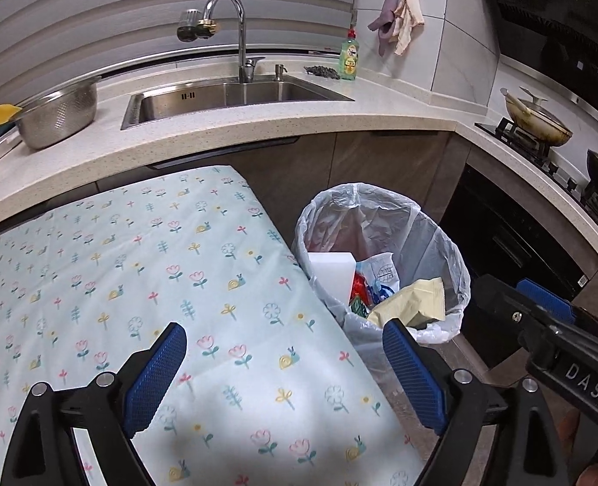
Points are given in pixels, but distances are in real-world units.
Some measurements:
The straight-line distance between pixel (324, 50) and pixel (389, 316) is 46 inches.
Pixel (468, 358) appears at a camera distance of 37 inches.
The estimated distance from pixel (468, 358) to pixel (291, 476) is 45 inches.
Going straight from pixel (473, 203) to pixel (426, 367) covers 37 inches.
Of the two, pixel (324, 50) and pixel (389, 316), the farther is pixel (324, 50).
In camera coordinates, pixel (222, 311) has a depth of 9 inches.
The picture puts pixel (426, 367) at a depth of 3 inches.
